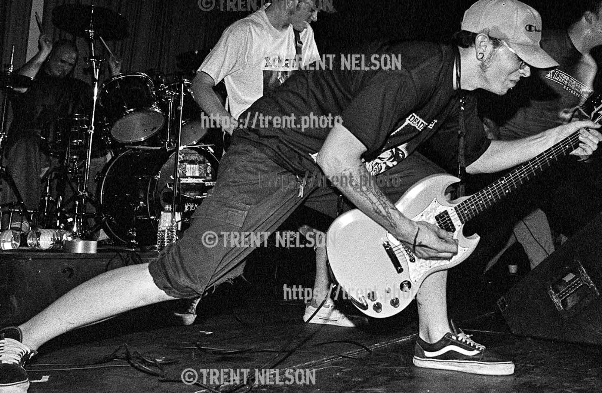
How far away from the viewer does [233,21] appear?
7965 mm

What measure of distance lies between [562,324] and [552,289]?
0.62ft

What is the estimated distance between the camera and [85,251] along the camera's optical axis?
384cm

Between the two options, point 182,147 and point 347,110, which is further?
point 182,147

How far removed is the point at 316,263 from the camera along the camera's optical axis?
12.2 ft

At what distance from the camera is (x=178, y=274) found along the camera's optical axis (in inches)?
77.6

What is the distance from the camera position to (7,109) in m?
5.33

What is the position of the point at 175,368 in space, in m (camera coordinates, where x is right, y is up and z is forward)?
(-0.53, -0.72, 2.32)

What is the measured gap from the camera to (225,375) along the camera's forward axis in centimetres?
220

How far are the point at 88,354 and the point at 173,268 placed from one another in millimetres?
849

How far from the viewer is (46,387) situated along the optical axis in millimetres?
1971

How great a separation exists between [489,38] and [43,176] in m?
5.01

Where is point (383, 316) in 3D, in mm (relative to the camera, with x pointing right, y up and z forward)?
(372, -540, 2486)

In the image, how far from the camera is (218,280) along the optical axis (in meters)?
2.07

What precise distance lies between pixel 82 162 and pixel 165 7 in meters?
2.60

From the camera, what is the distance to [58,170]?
18.5ft

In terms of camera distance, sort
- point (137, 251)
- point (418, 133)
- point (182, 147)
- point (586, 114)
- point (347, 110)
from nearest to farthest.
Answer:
point (347, 110) < point (418, 133) < point (586, 114) < point (137, 251) < point (182, 147)

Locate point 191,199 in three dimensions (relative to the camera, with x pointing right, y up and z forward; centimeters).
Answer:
(-104, -3, 520)

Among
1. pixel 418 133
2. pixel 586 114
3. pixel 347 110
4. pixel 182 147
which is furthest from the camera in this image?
pixel 182 147

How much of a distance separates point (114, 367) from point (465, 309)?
287cm

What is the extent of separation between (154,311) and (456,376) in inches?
85.3

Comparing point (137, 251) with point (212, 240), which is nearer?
point (212, 240)

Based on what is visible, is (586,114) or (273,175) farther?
(586,114)
